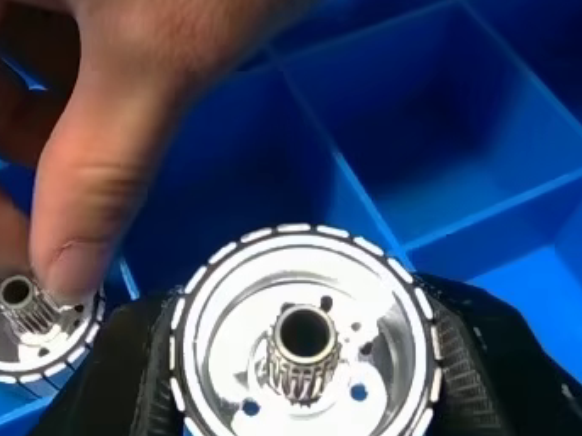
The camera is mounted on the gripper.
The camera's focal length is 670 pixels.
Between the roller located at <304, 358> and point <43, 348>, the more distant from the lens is point <43, 348>.
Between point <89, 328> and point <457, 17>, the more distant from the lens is point <457, 17>.
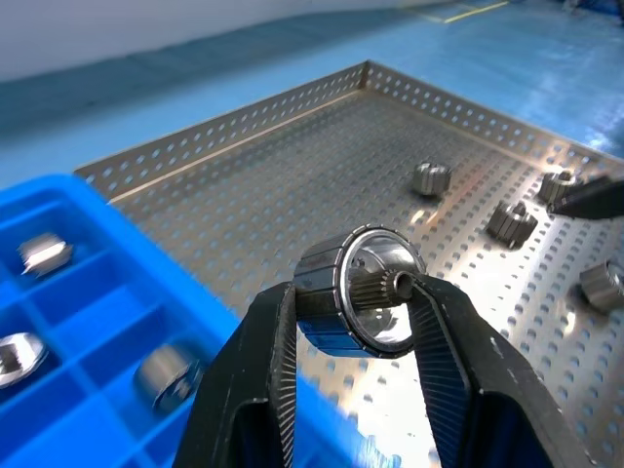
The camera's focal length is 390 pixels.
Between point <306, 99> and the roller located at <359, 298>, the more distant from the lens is point <306, 99>.
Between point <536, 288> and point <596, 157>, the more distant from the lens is point <596, 157>.
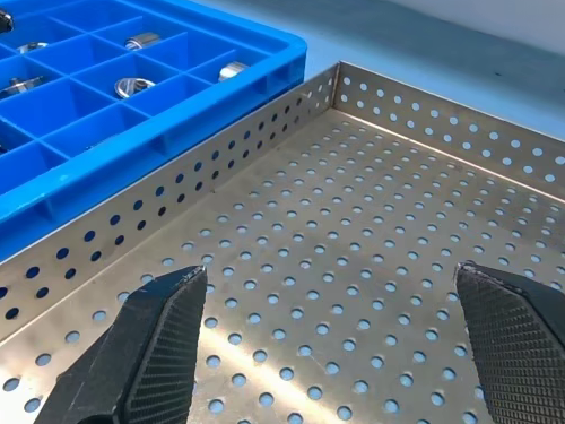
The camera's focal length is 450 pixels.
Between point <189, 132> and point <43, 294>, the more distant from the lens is point <189, 132>.
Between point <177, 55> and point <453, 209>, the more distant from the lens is point <177, 55>.
